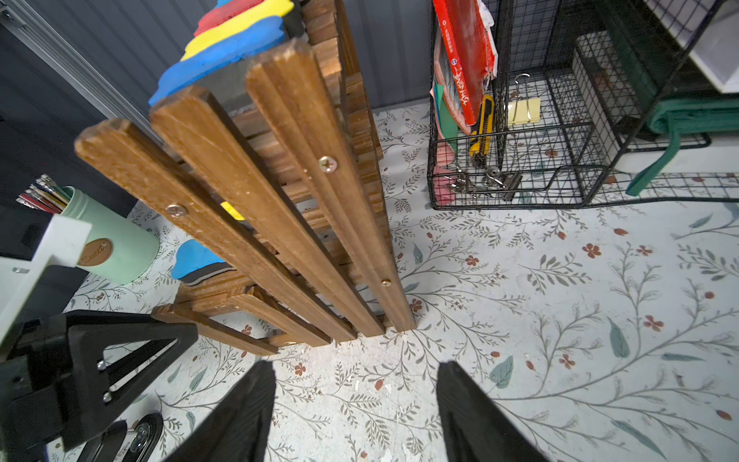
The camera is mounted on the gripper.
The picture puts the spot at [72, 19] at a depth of 51.9 centimetres.
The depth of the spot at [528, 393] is 25.3 centimetres.
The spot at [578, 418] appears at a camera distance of 23.4 centimetres.
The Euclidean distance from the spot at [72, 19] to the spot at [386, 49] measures 63.2 centimetres.
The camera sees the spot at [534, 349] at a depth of 27.0 centimetres.
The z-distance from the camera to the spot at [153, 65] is 57.1 centimetres.
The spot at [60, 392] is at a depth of 15.9 centimetres.
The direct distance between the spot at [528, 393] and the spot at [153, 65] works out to 84.7 centimetres.
